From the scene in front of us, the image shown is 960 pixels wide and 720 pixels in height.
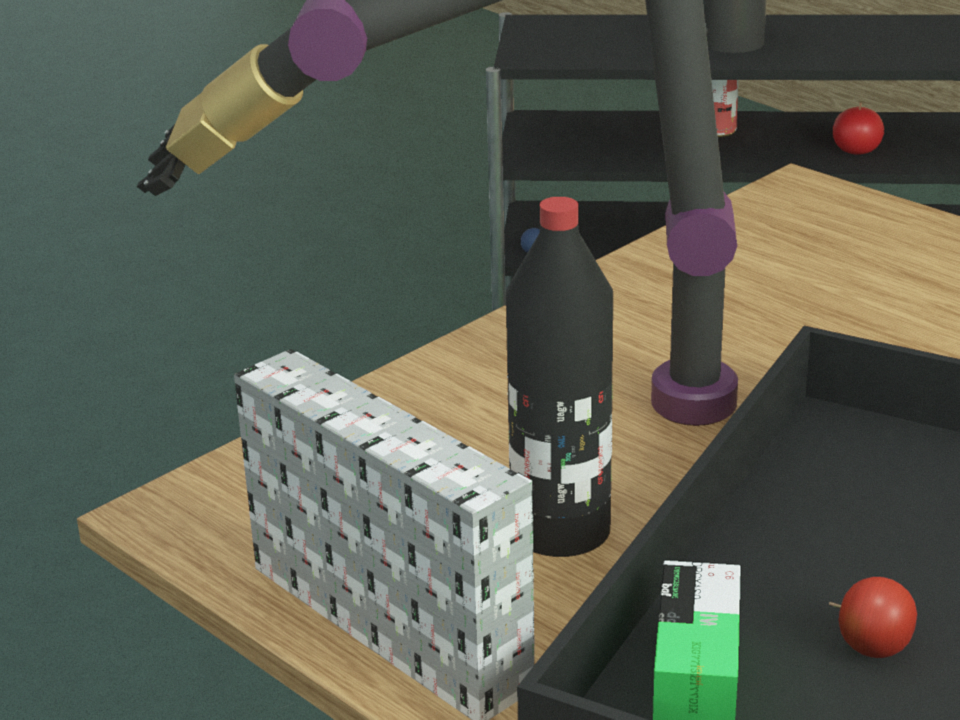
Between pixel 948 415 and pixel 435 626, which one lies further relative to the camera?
pixel 948 415

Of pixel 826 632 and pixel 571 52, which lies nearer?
pixel 826 632

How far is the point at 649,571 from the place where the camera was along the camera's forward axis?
1386mm

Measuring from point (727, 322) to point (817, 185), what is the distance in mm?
388

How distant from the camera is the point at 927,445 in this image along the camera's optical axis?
160.9 cm

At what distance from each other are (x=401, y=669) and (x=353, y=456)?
0.605 ft

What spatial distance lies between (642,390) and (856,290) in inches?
12.83

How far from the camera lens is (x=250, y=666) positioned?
8.218 ft

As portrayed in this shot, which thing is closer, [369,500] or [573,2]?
[369,500]

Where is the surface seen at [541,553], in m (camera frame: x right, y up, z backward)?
(0.053, -0.166, -1.479)

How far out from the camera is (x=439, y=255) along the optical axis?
368.3cm

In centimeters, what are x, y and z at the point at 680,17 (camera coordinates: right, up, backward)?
(17.2, 29.4, -147.4)

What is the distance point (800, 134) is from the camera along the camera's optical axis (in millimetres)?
2567

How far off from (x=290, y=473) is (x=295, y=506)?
1.20 inches

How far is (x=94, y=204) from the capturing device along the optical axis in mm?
3967

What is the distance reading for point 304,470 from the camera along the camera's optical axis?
4.425 feet

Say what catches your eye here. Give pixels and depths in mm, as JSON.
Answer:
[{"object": "bottle", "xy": [561, 384], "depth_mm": 1392}]

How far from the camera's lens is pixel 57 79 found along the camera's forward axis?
4.71m
